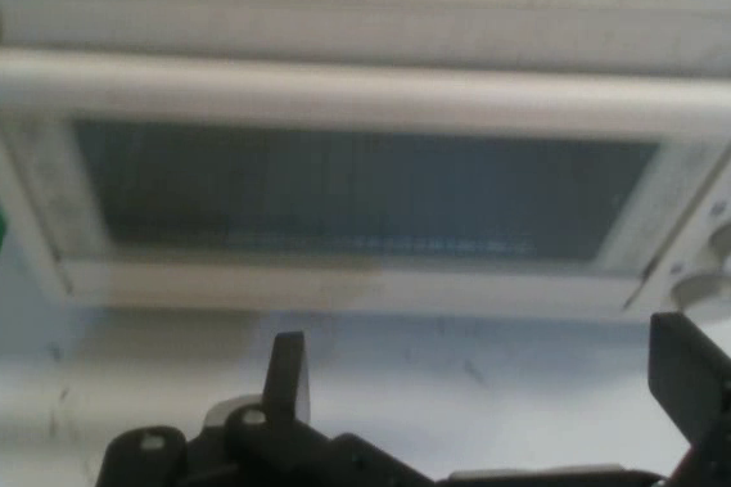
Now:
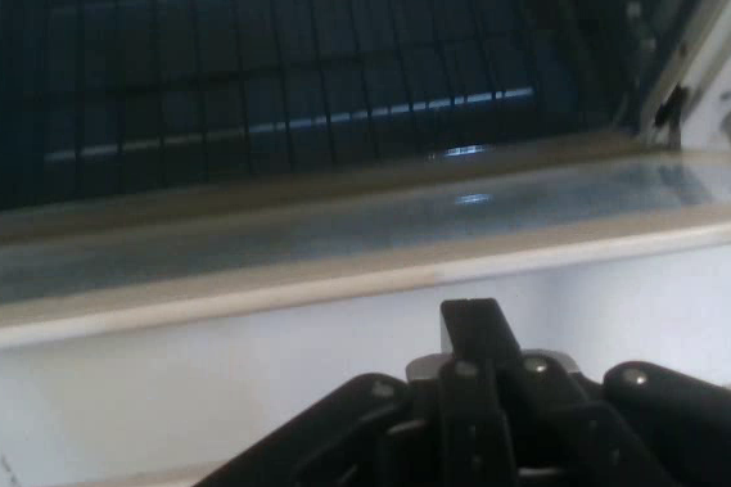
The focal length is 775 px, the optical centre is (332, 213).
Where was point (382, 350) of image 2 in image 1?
[391, 416]
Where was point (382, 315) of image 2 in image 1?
[394, 390]
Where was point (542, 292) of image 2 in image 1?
[520, 395]
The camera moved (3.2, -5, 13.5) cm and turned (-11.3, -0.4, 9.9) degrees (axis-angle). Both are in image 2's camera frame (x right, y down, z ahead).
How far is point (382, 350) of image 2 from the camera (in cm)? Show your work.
Same point in image 1: (391, 416)
Lens distortion: small
With the camera's turn undone = (391, 416) rotated by (11.3, 0.4, -9.9) degrees = (415, 246)
Parallax in y = 246 - 350 = -104 px
Pixels from centre = 246 - 213 = 33 px
Depth = (focal length · move down - pixels from centre · move ahead) / parallax = (775 · (-5) - 33 · 13.5) / (-104) = (-3875 - 445.5) / (-104) = -4320.5 / (-104) = 41.5 cm
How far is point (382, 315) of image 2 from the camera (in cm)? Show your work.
Same point in image 1: (394, 390)
Lens distortion: small
With the camera's turn undone = (394, 390) rotated by (11.3, 0.4, -9.9) degrees = (414, 222)
Parallax in y = 222 - 315 = -93 px
Pixels from centre = 222 - 213 = 9 px
Depth = (focal length · move down - pixels from centre · move ahead) / parallax = (775 · (-5) - 9 · 13.5) / (-93) = (-3875 - 121.5) / (-93) = -3996.5 / (-93) = 43.0 cm
